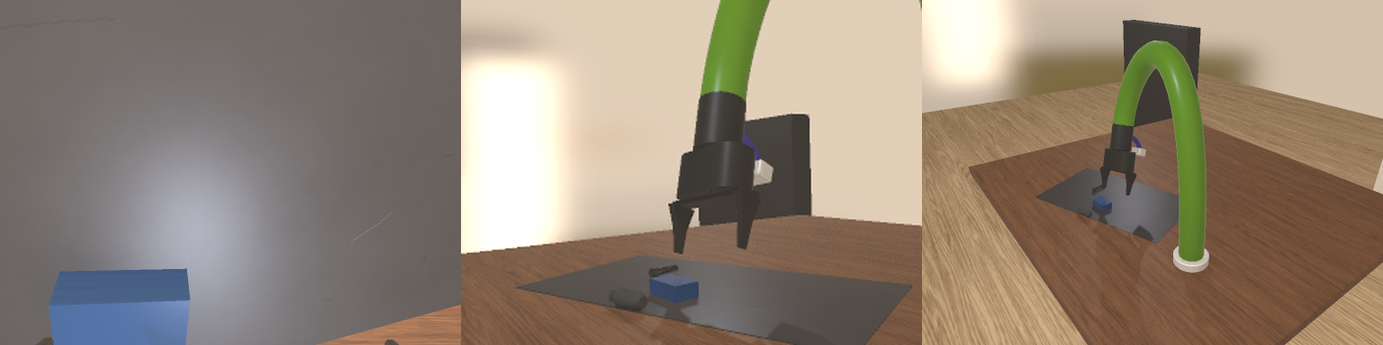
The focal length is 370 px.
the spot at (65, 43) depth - 0.121 metres
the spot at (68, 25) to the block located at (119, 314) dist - 0.111 metres
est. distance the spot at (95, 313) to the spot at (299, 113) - 0.115 metres
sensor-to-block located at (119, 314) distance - 0.153 metres
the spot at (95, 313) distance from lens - 0.151 metres
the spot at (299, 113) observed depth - 0.147 metres
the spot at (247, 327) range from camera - 0.199 metres
